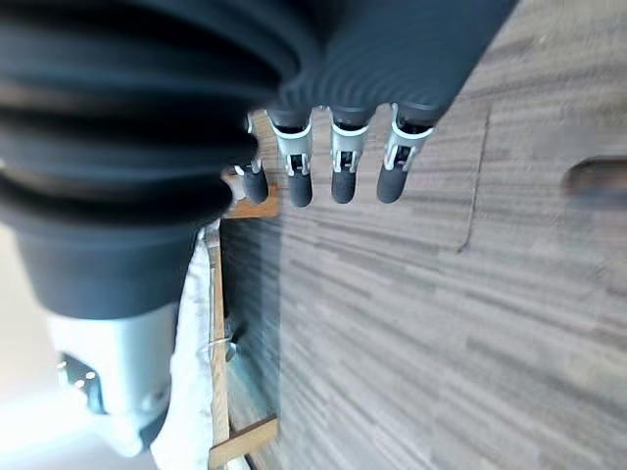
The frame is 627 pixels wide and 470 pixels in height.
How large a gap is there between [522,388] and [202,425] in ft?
3.781

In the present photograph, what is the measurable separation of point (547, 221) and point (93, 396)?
0.694 meters

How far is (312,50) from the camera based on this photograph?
0.069 metres

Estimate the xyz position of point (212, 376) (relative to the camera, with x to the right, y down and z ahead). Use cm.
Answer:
(-36.4, 53.0, 130.3)

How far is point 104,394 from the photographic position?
11.4 cm

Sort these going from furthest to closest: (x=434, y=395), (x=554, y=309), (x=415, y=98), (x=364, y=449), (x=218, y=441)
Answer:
1. (x=218, y=441)
2. (x=364, y=449)
3. (x=434, y=395)
4. (x=554, y=309)
5. (x=415, y=98)

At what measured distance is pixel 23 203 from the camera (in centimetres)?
6.4

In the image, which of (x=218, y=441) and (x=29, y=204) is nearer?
(x=29, y=204)

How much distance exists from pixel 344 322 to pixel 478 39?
1.028 meters

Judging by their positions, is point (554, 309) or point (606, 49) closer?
point (606, 49)

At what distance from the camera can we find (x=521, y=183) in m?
0.583

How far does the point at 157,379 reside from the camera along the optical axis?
0.120 m

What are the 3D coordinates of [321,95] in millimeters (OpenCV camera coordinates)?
(6, -43, 86)

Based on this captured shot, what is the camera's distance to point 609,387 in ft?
1.679

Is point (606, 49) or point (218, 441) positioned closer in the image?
point (606, 49)

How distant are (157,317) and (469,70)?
0.117m

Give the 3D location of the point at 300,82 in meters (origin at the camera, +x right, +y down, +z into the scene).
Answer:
(0.000, -0.043, 0.079)

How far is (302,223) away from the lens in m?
1.185

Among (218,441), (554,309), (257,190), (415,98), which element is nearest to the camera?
(415,98)

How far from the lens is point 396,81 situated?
0.084m

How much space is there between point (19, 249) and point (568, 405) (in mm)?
797

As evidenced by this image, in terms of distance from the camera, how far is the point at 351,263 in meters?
0.987

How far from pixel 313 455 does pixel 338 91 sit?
1.530 metres
